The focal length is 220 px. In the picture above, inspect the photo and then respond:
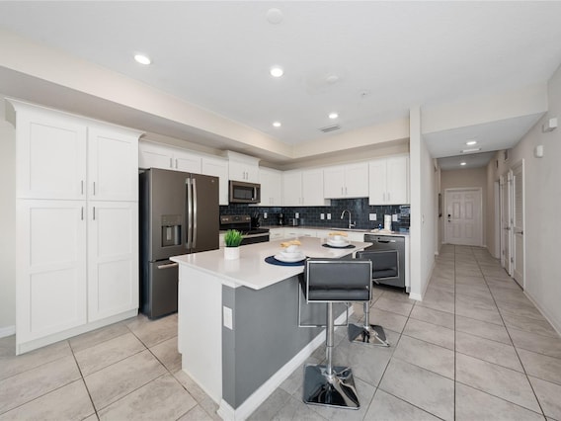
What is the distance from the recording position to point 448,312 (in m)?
2.80

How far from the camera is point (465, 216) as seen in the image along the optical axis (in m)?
7.49

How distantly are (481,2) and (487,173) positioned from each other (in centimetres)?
711

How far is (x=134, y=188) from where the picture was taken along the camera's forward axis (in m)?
2.76

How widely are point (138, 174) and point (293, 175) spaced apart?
3.20 meters

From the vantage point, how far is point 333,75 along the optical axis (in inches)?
96.0

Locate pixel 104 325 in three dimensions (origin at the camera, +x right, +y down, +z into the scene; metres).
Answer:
(-1.99, 1.30, 2.58)

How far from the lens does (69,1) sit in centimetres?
161

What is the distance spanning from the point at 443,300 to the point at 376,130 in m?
2.84

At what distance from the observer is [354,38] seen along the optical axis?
1904 mm

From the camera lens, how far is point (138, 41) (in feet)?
6.47

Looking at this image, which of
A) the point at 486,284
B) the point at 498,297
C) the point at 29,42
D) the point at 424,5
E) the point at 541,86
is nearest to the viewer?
the point at 424,5

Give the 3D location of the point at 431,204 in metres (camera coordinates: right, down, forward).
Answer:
(3.15, -0.14, 4.60)

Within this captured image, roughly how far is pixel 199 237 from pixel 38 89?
218 cm

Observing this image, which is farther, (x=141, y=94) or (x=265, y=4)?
(x=141, y=94)

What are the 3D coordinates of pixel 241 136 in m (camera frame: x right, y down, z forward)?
(-0.65, -1.25, 3.82)

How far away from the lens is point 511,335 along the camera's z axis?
2280 mm

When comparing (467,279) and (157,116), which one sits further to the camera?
(467,279)

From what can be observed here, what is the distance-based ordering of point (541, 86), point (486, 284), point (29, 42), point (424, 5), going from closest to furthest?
point (424, 5) → point (29, 42) → point (541, 86) → point (486, 284)

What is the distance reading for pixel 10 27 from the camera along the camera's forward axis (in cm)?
185

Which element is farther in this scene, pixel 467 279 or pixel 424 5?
pixel 467 279

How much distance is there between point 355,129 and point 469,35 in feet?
7.39

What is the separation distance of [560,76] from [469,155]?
12.3ft
